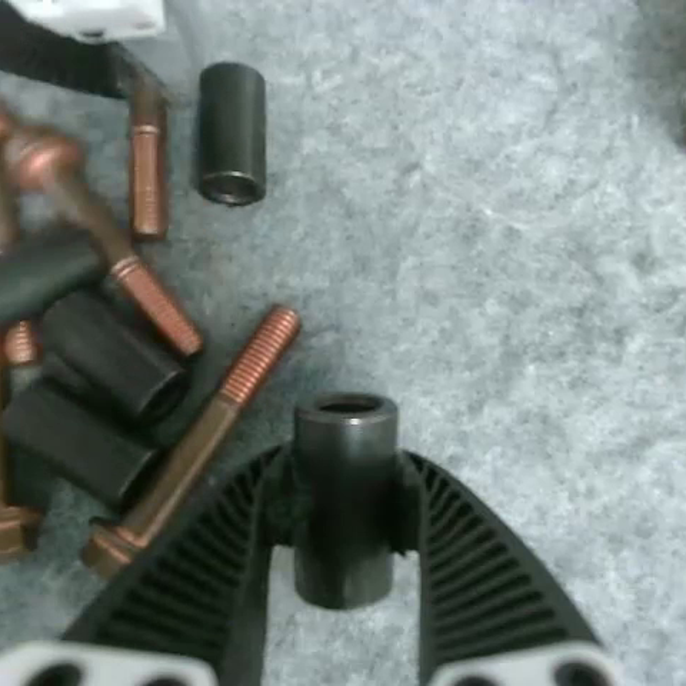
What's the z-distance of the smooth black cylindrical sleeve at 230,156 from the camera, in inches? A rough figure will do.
From the lens, the smooth black cylindrical sleeve at 230,156 is about 6 inches away.
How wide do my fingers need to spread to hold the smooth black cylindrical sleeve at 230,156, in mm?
To fit around the smooth black cylindrical sleeve at 230,156, the fingers should spread 18 millimetres.
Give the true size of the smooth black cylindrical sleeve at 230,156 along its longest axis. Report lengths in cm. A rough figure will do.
Based on the photo, the length of the smooth black cylindrical sleeve at 230,156 is estimated at 4 centimetres.
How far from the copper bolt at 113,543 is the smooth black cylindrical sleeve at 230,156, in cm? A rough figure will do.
Straight-line distance, the smooth black cylindrical sleeve at 230,156 to the copper bolt at 113,543: 10 centimetres.
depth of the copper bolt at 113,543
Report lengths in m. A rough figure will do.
The camera is separated from the copper bolt at 113,543 by 0.14 metres.
